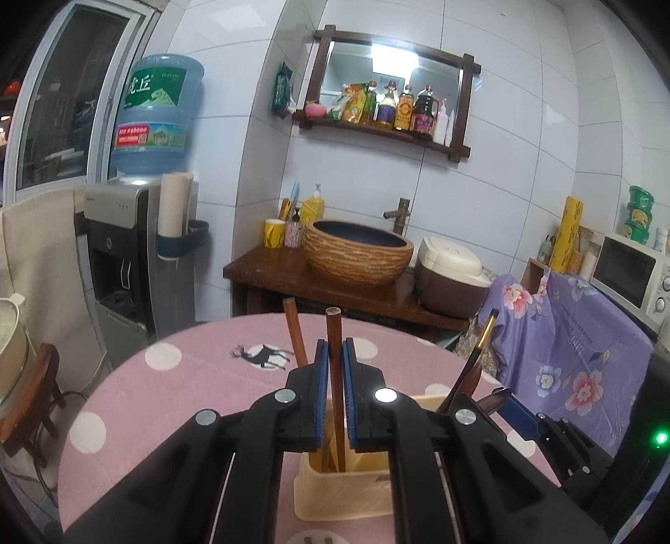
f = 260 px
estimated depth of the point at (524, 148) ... 86.3 centimeters
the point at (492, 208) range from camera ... 100.6 centimeters
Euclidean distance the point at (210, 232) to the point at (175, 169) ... 25.5 centimeters
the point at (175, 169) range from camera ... 64.5 centimeters
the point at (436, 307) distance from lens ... 71.3 centimeters
